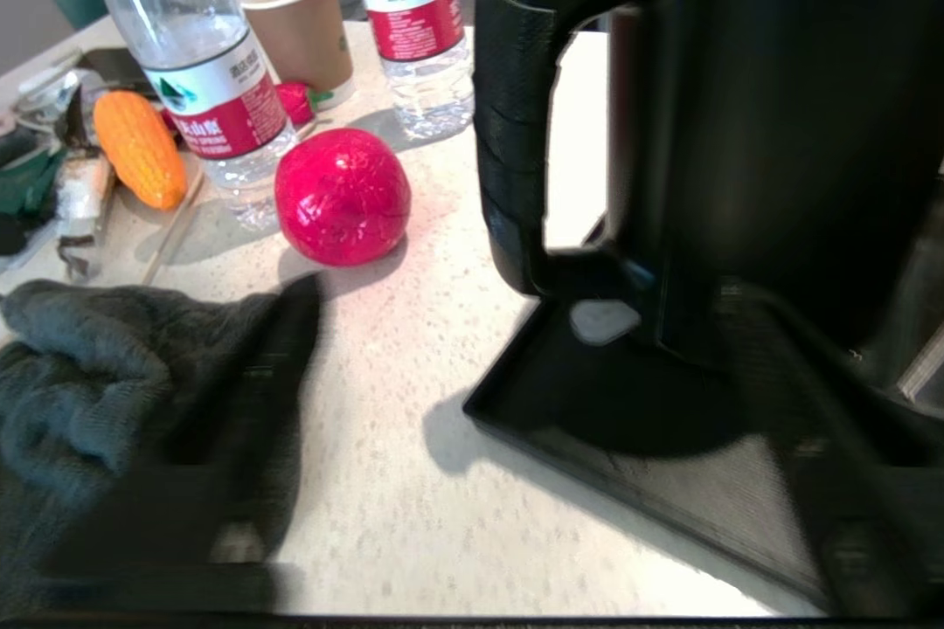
Give your best guess for how wide the red ball is.
[A] 7.7 centimeters [B] 13.4 centimeters
Answer: A
ok so the paper cup and the dark cloth, which one is further away from the camera in this shot
[A] the dark cloth [B] the paper cup
Answer: B
Let me know the depth of the red ball.
[A] 31.7 centimeters [B] 15.6 centimeters
Answer: A
